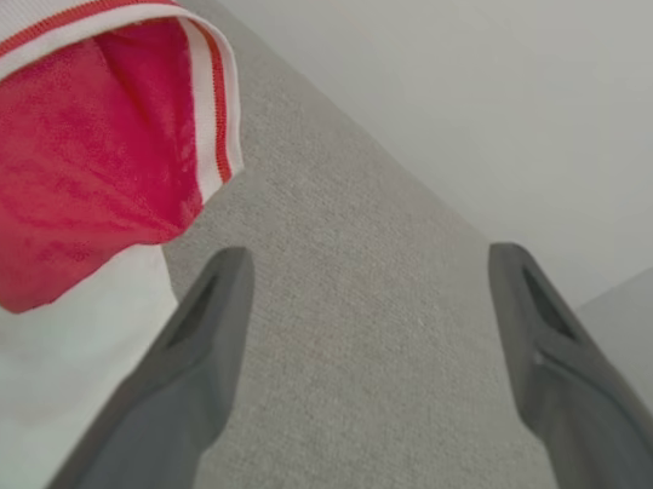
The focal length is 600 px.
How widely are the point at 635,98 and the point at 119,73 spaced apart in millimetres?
562

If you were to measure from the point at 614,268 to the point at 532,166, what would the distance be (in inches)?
8.16

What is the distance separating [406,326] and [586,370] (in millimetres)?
235

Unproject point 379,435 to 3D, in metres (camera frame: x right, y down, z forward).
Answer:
(0.022, 0.078, 0.258)

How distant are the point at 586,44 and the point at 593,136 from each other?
0.366ft

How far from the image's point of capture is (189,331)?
8.8 cm

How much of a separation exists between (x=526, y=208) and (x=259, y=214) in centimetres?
49.5

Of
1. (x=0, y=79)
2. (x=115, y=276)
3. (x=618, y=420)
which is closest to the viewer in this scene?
(x=618, y=420)

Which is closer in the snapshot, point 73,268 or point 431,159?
point 73,268

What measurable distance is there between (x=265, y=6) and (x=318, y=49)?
6.4 centimetres

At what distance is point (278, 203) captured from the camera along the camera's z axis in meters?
0.293

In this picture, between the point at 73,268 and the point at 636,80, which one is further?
the point at 636,80

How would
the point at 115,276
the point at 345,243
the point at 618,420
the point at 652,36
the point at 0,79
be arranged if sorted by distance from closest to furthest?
the point at 618,420, the point at 0,79, the point at 115,276, the point at 345,243, the point at 652,36

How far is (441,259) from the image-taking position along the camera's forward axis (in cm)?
37.2

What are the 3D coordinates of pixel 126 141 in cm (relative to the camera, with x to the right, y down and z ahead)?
(-6.0, -3.1, 18.2)

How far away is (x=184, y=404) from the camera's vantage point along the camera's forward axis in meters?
0.079

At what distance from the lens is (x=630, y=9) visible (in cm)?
52.1

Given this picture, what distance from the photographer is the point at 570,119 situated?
607 mm

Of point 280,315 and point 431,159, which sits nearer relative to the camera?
point 280,315

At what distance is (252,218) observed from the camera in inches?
10.79

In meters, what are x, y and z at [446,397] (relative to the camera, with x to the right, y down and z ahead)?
(0.059, 0.075, 0.301)

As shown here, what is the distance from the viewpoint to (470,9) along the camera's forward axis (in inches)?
21.03

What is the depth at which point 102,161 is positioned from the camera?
0.175 meters
